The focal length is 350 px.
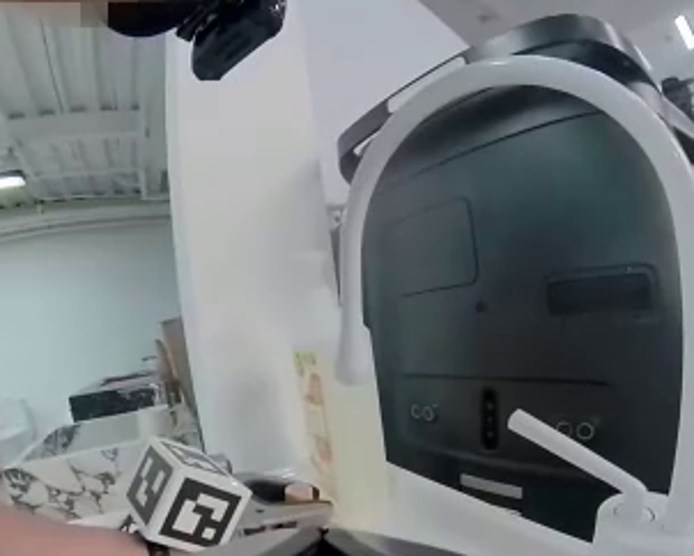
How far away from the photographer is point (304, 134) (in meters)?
0.62

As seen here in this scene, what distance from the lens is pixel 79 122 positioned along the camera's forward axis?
88.04 inches

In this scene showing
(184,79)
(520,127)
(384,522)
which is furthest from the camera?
(184,79)

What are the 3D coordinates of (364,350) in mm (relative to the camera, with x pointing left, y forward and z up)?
(-12, 242, -51)

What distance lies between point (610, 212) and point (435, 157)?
0.25 m

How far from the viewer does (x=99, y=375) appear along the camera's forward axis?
10.387 feet

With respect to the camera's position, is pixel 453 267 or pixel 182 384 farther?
pixel 182 384

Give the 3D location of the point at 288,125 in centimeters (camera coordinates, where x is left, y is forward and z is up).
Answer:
(9.8, 60.5, 27.0)

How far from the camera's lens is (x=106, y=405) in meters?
1.25

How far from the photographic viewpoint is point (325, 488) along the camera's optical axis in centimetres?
35.9

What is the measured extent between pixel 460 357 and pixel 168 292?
3885mm

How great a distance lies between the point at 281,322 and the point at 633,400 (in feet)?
1.58

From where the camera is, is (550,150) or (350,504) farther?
(550,150)

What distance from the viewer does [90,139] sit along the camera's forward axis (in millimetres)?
2335

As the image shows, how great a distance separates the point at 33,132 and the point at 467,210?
3.14 m

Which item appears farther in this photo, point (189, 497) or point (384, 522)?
point (384, 522)

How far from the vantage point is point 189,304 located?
1.695 feet

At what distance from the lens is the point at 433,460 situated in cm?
50.0

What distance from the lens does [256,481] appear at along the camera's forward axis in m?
0.32

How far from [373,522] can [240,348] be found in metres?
0.31

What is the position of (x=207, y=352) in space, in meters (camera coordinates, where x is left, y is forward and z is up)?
(0.199, 0.465, -0.101)

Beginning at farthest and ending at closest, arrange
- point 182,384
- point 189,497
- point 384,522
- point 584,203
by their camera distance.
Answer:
1. point 182,384
2. point 584,203
3. point 384,522
4. point 189,497

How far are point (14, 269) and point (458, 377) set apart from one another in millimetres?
4524
